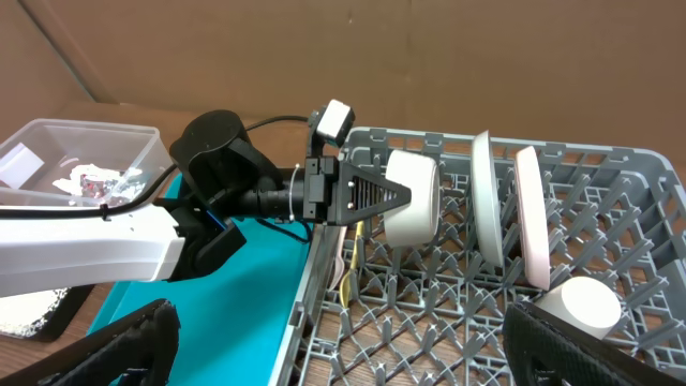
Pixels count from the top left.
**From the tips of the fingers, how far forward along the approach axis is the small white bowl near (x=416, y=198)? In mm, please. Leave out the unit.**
253

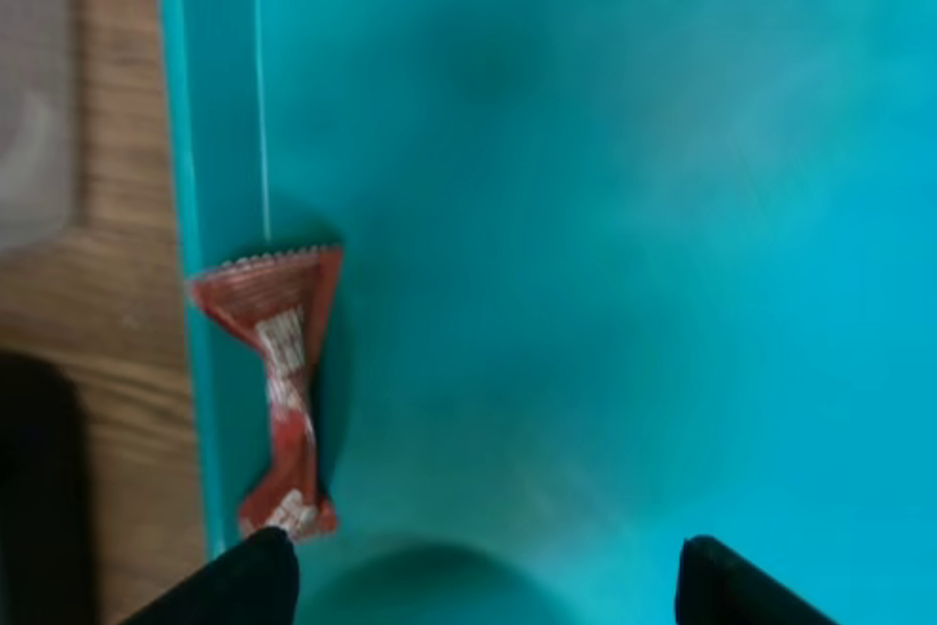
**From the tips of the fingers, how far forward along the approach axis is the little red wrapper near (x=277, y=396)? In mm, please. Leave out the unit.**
65

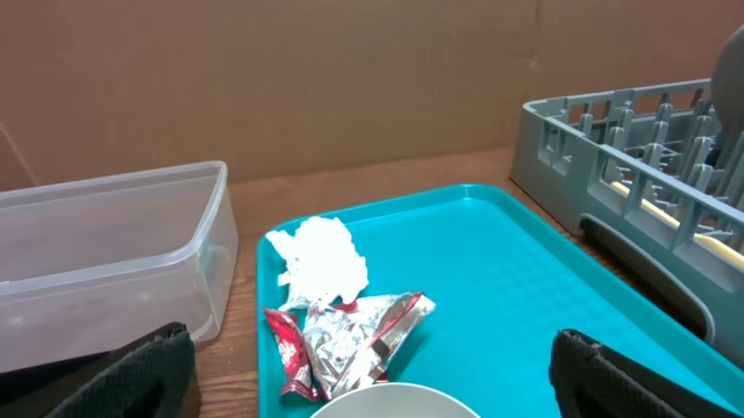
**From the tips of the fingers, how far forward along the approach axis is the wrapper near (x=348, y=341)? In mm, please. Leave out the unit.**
130

